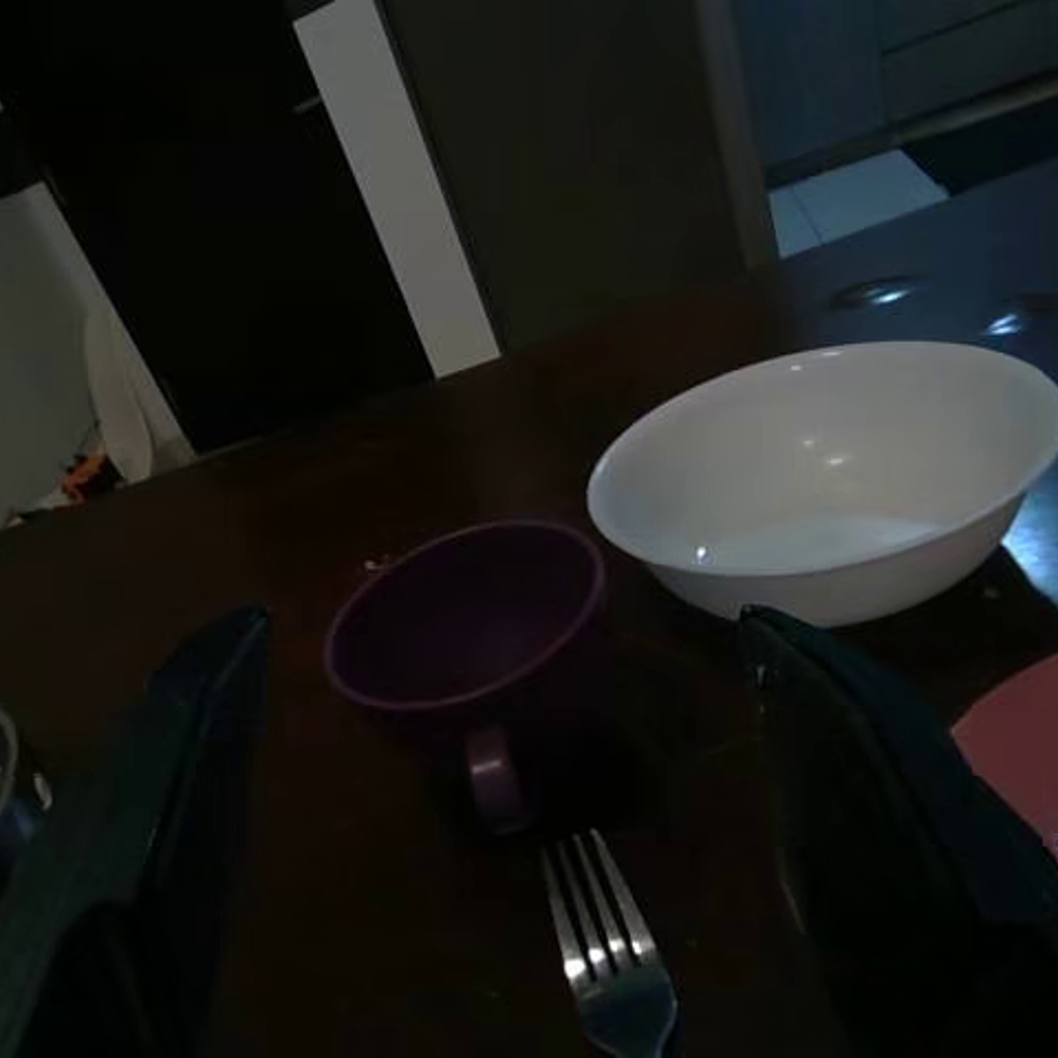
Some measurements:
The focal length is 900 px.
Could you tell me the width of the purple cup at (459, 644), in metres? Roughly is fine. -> 0.09
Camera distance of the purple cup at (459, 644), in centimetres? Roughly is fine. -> 34
